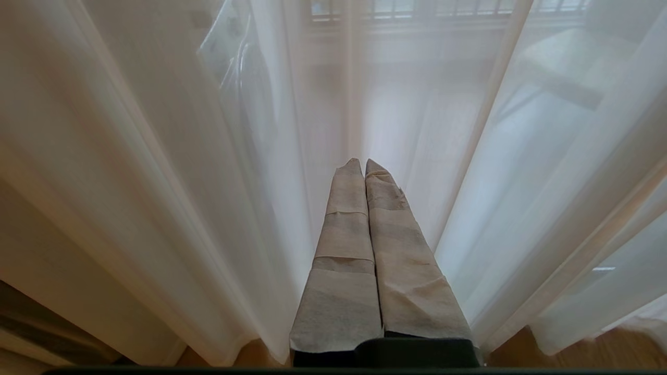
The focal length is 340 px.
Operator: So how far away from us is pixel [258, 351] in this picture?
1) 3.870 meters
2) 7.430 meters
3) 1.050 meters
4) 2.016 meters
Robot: 3) 1.050 meters
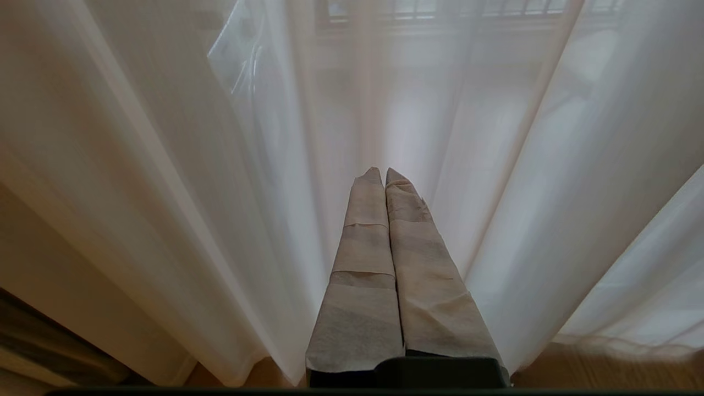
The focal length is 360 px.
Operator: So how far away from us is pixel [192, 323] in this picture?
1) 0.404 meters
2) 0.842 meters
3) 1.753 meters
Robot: 2) 0.842 meters
